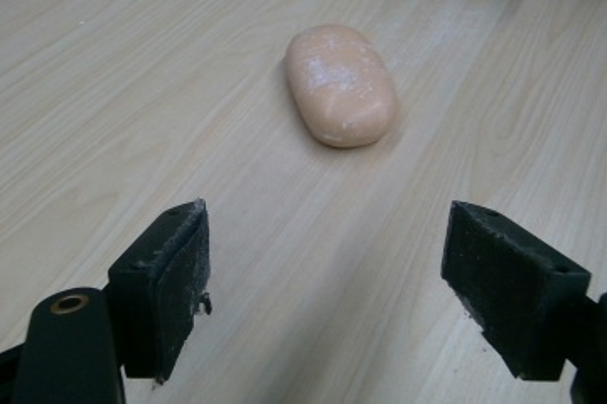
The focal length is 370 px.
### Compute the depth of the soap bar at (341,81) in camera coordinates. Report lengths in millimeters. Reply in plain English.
That's 200 millimeters.

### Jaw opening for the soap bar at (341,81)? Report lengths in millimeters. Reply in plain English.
56 millimeters wide.

